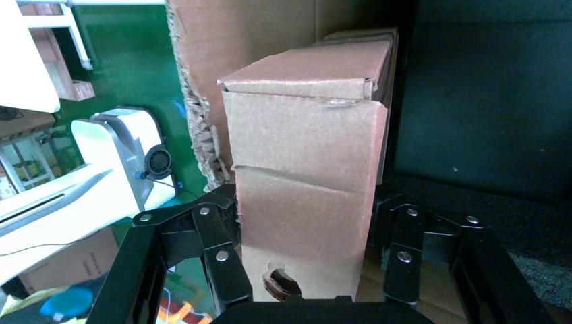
est. distance the surface at x=108, y=109 to the small box at x=303, y=196: 210.5 centimeters
farther one between the surface at x=455, y=146 and the surface at x=321, y=253: The surface at x=455, y=146
the small box at x=303, y=196 observed depth: 12.4 centimeters
the surface at x=535, y=254 camera distance: 23.6 centimeters
